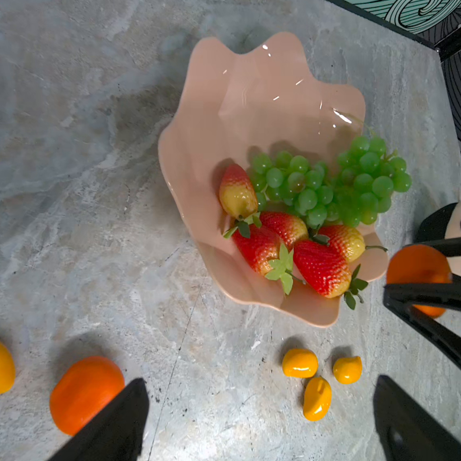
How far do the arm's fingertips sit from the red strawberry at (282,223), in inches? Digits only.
7.0
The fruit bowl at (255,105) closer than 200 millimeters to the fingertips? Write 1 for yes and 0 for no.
0
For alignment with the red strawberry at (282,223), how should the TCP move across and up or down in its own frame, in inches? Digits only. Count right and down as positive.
(0.8, 0.9)
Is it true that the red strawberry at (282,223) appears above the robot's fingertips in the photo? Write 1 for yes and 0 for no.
1
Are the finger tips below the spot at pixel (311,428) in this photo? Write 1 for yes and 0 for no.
0
